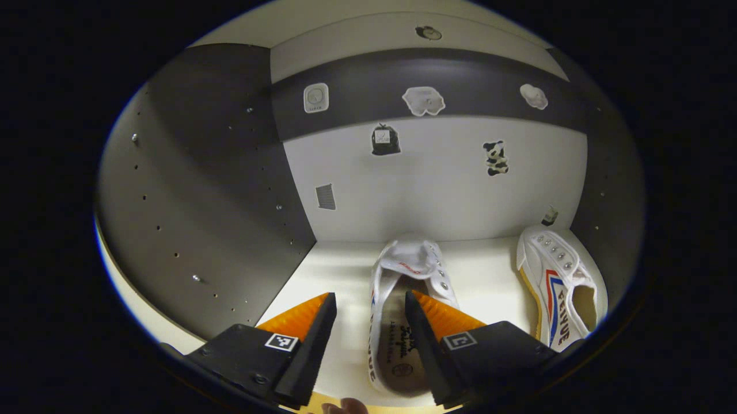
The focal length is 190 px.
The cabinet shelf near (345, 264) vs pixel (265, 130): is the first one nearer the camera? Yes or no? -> No
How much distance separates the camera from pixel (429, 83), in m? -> About 0.159 metres
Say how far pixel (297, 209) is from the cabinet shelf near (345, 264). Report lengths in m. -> About 0.127 metres
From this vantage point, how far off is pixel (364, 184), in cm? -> About 25.6 centimetres
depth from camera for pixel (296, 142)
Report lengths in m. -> About 0.241 metres
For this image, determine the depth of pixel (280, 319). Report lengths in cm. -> About 8.7 centimetres
